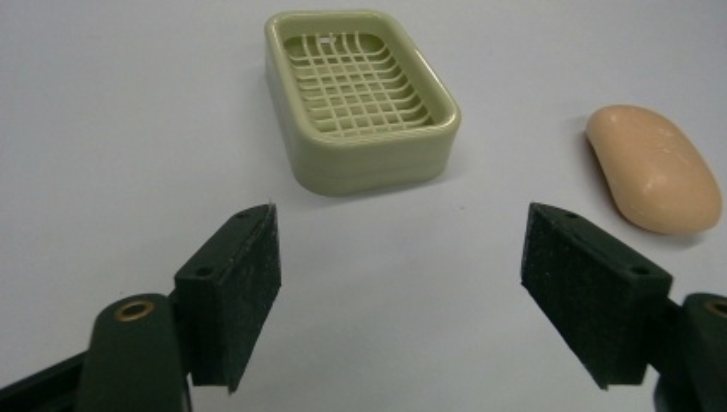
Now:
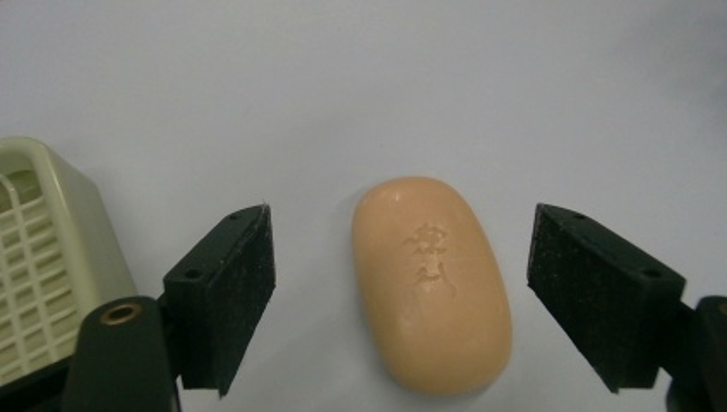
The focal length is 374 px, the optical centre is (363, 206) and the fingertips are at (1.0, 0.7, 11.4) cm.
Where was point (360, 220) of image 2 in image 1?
[595, 128]
